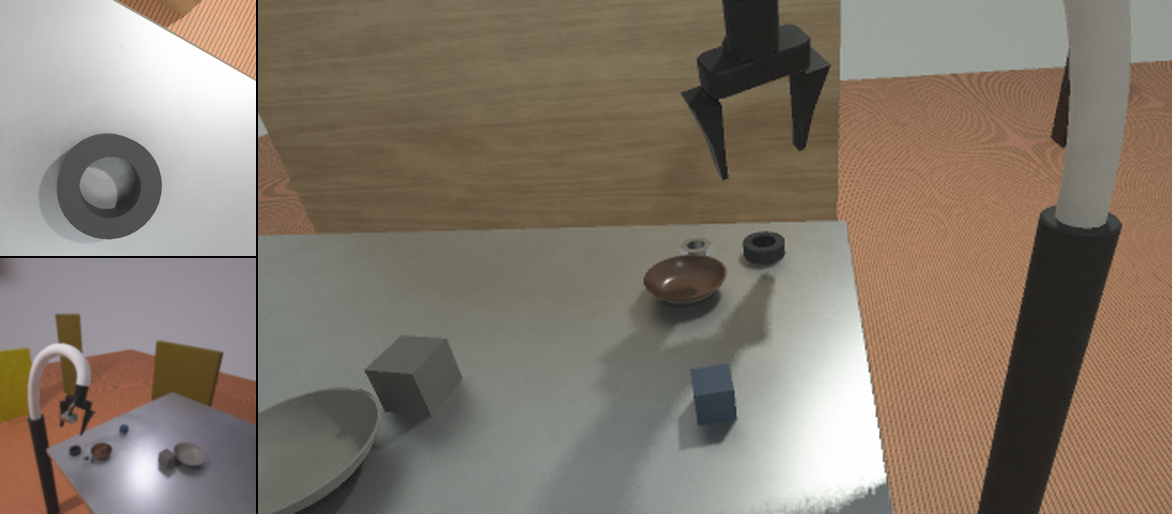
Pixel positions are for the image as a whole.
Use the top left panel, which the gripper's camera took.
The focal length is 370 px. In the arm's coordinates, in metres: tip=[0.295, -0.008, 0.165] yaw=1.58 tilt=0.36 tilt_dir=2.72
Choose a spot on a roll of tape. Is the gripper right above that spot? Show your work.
Roll of tape: at (119, 215)
Going straight down, the gripper lands at: (116, 170)
Gap right in the picture ≈ 0.000 m
Gap up in the picture ≈ -0.022 m
Picture right, in the arm's axes = (cos(yaw), sin(yaw)) = (cos(1.58), sin(1.58)) = (-0.009, 1.000)
Picture up, in the arm's axes = (-sin(yaw), cos(yaw)) = (-1.000, -0.009)
Move = gap right * picture right + gap up * picture up = 0.000 * (-0.009, 1.000) + (-0.022) * (-1.000, -0.009) = (0.022, 0.000) m
Goal = tip + move = (0.295, -0.008) + (0.022, 0.000) = (0.317, -0.008) m
Length of the move = sqrt(0.022^2 + 0.000^2) = 0.022 m
Lined up (within 0.02 m)? 0.022 >= 0.02, so no
